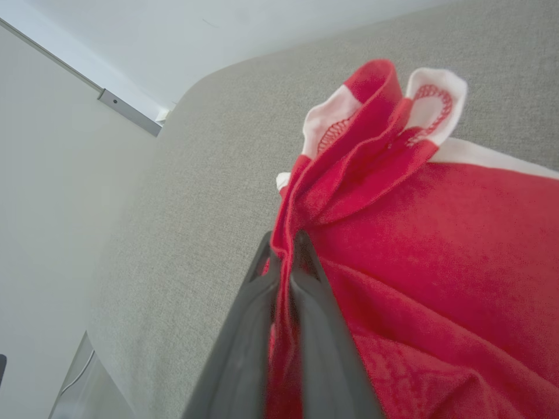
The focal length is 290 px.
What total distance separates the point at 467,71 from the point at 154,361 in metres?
0.375

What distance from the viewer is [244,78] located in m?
0.455

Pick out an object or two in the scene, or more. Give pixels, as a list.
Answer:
- pinched cloth (365,116)

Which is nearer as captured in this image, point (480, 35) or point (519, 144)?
point (519, 144)

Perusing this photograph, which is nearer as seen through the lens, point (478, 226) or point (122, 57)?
point (478, 226)

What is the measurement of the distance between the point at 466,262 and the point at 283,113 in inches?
9.45

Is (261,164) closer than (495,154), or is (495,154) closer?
(495,154)

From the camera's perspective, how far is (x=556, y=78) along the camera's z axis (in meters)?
0.152

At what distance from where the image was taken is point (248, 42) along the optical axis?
597 millimetres

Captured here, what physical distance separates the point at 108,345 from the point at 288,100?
394mm

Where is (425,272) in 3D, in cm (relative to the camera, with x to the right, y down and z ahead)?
(8.3, 3.6, 15.7)

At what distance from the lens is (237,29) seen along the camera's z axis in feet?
1.913

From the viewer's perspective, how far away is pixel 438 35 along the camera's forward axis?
23.2 cm

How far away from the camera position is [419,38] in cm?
24.5

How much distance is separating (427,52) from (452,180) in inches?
4.87

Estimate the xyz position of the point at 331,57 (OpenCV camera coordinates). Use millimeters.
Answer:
(57, -164, 320)

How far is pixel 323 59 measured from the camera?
33.1 centimetres

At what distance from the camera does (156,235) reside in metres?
0.395
